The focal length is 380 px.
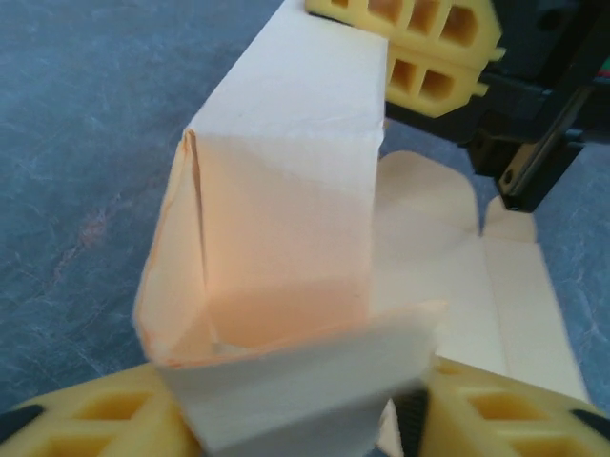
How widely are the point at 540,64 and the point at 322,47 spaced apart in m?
0.066

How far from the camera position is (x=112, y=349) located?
0.154 meters

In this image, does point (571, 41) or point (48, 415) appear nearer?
point (48, 415)

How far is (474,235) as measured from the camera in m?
0.265

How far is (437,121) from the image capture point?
0.130m

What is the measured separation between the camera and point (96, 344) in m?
0.153

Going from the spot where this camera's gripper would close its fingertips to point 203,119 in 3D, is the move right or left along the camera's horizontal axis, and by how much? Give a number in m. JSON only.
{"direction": "left", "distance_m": 0.021}

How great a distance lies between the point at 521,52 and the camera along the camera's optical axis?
10.9 centimetres

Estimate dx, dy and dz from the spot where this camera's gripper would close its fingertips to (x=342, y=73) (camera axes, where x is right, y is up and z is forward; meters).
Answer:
(0.010, 0.075, 0.004)

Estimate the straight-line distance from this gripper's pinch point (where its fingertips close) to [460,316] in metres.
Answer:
0.156

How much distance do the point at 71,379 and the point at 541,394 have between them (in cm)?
15.5

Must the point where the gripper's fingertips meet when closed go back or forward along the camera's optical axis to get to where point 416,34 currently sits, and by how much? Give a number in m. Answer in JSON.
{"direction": "forward", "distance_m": 0.022}

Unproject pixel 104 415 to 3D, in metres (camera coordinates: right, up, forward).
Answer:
(-0.037, -0.035, 0.070)

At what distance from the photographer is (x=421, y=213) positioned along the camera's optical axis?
0.263 meters

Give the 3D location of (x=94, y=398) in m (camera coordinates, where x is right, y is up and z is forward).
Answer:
(-0.037, -0.031, 0.068)

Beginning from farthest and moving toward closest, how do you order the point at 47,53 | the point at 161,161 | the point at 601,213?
1. the point at 601,213
2. the point at 47,53
3. the point at 161,161

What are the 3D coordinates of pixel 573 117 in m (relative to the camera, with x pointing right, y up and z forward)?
(0.089, 0.037, 0.122)

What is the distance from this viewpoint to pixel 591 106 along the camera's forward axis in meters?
0.118

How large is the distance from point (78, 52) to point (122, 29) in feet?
0.154

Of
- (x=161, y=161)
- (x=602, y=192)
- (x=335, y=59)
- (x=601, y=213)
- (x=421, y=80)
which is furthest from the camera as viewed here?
(x=602, y=192)

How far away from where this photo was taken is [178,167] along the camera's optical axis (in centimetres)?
7.2

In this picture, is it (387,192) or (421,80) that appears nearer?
(421,80)

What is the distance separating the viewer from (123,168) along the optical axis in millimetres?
210

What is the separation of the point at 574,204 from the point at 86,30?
1.404ft

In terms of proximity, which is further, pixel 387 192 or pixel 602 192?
pixel 602 192

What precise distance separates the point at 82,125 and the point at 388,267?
0.200 m

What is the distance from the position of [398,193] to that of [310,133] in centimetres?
20.5
